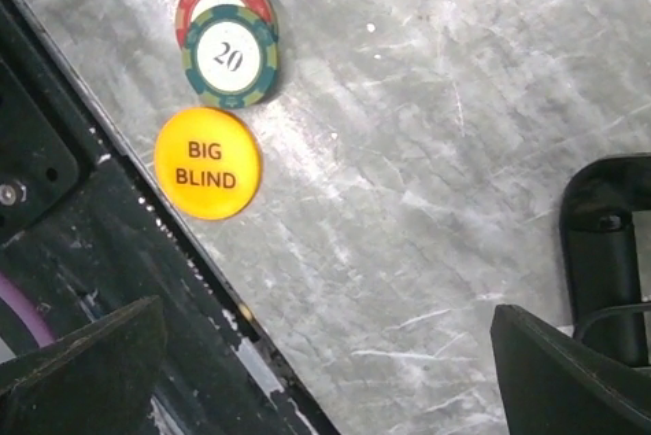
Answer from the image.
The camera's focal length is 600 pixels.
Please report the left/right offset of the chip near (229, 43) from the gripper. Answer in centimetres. left: 4.1 centimetres
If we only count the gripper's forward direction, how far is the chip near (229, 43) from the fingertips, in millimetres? 126 millimetres
